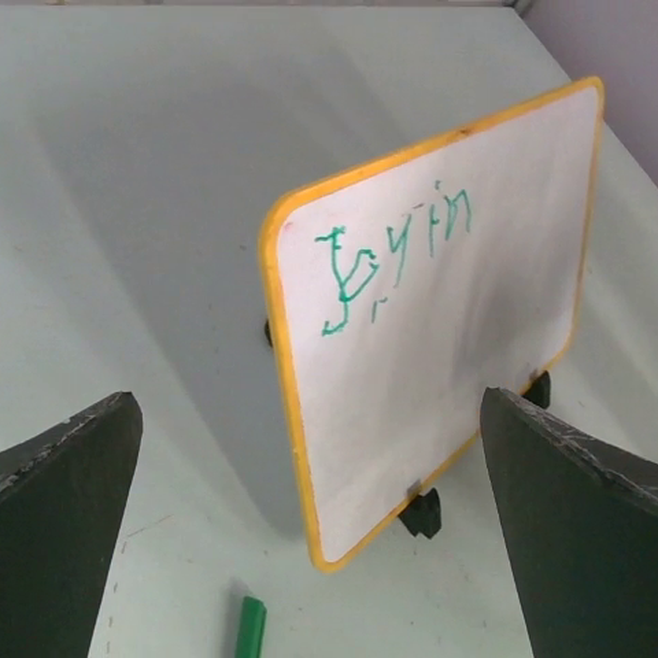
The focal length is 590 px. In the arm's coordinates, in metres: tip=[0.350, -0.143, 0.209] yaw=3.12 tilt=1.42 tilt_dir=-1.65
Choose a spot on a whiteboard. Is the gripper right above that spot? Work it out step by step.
Whiteboard: at (421, 250)
Going straight down, the gripper lands at: (166, 549)
Gap right in the picture ≈ 0.085 m
Gap up in the picture ≈ 0.124 m
Picture right, in the arm's axes = (cos(yaw), sin(yaw)) = (cos(3.12), sin(3.12)) = (-1.000, 0.022)
Picture up, in the arm's axes = (-sin(yaw), cos(yaw)) = (-0.022, -1.000)
Move = gap right * picture right + gap up * picture up = 0.085 * (-1.000, 0.022) + 0.124 * (-0.022, -1.000) = (-0.088, -0.122) m
Target = tip + move = (0.350, -0.143) + (-0.088, -0.122) = (0.262, -0.265) m
Distance to move = sqrt((-0.088)^2 + (-0.122)^2) = 0.150 m
Lined up (within 0.02 m)? 0.150 >= 0.02, so no
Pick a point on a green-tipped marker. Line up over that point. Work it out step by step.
Green-tipped marker: at (252, 617)
Going straight down, the gripper lands at: (166, 549)
Gap right in the picture ≈ 0.048 m
Gap up in the picture ≈ -0.032 m
Picture right, in the arm's axes = (cos(yaw), sin(yaw)) = (cos(3.12), sin(3.12)) = (-1.000, 0.022)
Picture up, in the arm's axes = (-sin(yaw), cos(yaw)) = (-0.022, -1.000)
Move = gap right * picture right + gap up * picture up = 0.048 * (-1.000, 0.022) + (-0.032) * (-0.022, -1.000) = (-0.047, 0.033) m
Target = tip + move = (0.350, -0.143) + (-0.047, 0.033) = (0.303, -0.110) m
Distance to move = sqrt((-0.047)^2 + 0.033^2) = 0.057 m
Lined up to begin with (within 0.02 m)? 0.057 >= 0.02, so no
